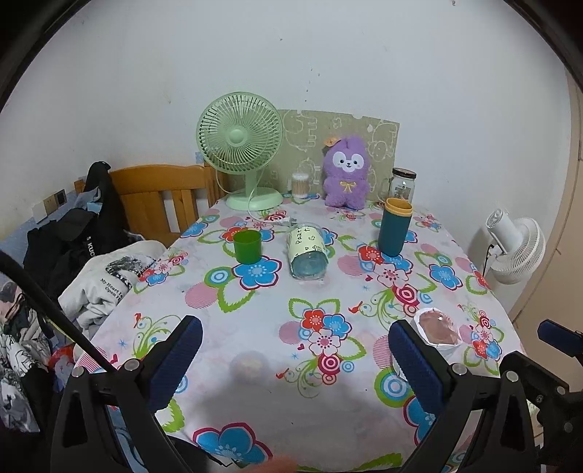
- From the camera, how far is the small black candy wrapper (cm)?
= Not in view
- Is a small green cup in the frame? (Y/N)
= Y
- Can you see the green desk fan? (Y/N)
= Y
